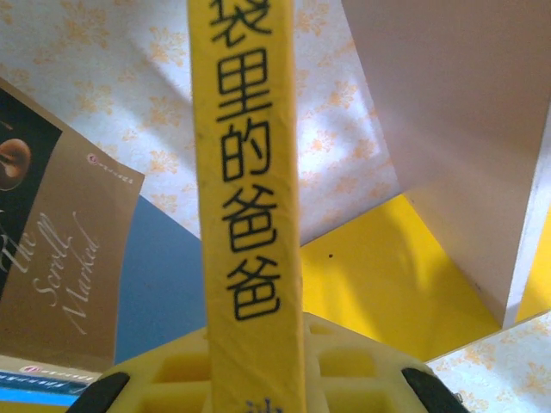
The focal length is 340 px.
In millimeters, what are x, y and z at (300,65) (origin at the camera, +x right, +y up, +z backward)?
(43, 212, -505)

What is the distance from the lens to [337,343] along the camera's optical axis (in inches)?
2.91

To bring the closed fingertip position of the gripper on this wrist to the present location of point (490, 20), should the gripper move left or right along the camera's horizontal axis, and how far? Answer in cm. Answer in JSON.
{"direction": "right", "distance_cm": 7.6}

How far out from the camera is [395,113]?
0.286 meters

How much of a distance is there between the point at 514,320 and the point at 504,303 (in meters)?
0.064

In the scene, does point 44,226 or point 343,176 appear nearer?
point 44,226

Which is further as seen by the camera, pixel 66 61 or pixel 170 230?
pixel 66 61

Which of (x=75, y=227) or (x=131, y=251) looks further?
(x=131, y=251)

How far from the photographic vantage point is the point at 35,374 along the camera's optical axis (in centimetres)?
15.4

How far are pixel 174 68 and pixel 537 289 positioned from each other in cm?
49.6

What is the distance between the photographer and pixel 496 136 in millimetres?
154

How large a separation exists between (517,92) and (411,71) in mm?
93

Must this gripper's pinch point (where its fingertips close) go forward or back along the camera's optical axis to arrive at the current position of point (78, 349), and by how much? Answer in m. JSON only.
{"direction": "forward", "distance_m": 0.074}

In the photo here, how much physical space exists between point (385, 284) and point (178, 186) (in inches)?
15.19

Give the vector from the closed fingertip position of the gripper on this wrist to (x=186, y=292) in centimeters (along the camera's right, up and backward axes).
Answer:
(-8.5, -4.9, -24.1)

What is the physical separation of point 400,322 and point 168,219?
287 millimetres

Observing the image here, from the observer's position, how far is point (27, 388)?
0.161 meters

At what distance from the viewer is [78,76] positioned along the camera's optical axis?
1.417 ft

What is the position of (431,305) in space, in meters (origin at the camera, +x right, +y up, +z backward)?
(0.180, -0.111, -0.378)

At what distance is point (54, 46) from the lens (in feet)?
1.318

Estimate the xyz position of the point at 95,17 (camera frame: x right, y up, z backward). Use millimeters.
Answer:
(-205, 222, -392)

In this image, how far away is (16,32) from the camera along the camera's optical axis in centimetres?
38.2

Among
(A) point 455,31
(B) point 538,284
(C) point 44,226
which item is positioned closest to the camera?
(A) point 455,31

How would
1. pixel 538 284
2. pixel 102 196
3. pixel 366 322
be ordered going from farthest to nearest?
pixel 366 322 > pixel 538 284 > pixel 102 196

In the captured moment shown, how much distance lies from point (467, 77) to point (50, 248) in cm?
22.2

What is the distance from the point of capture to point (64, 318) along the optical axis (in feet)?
0.550

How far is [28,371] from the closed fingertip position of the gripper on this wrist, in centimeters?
13.0
